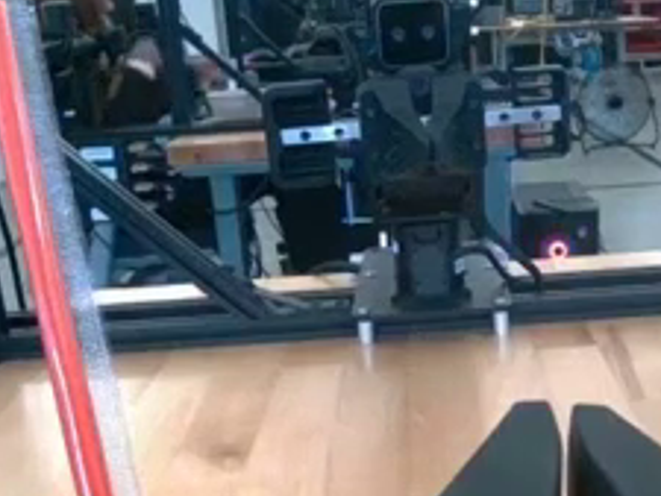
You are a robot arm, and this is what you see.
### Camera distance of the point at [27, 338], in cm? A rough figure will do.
73 centimeters from the camera.

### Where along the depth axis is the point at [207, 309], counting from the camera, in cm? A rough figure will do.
It's roughly 73 centimeters from the lens.

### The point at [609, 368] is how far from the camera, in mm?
581 millimeters from the camera.

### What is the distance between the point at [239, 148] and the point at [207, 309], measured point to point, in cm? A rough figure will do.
approx 99 centimeters

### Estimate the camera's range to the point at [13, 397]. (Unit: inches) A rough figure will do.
Depth: 26 inches.

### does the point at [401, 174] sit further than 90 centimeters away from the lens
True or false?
false

